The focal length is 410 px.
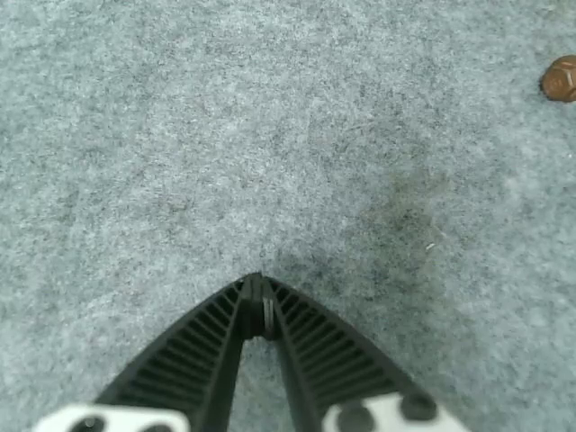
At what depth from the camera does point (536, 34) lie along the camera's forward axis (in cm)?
19.9

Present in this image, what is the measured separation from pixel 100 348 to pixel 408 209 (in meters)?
0.13

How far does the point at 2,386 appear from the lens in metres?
0.14

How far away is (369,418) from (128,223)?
120 mm

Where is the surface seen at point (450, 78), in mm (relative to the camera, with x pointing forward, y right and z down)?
(188, 75, -64)

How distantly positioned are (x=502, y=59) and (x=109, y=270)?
197mm

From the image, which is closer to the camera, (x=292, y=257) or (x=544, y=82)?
(x=292, y=257)

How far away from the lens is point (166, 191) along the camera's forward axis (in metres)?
0.16

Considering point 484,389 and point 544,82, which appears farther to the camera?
point 544,82

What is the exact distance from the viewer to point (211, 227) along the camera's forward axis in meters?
0.16

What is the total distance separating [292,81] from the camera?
183mm

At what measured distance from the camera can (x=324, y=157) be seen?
0.564ft

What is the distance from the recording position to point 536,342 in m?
0.15

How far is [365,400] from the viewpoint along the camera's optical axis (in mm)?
75

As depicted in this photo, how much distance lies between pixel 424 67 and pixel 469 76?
2.1 centimetres

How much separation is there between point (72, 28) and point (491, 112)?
0.637 feet

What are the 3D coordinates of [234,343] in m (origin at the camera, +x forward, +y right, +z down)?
(0.101, -0.013, 0.031)

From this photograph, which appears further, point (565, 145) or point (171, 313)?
point (565, 145)

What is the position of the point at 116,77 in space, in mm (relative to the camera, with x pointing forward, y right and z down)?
(179, -75, -61)

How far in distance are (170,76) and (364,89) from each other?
87mm

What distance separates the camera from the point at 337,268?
0.16 meters
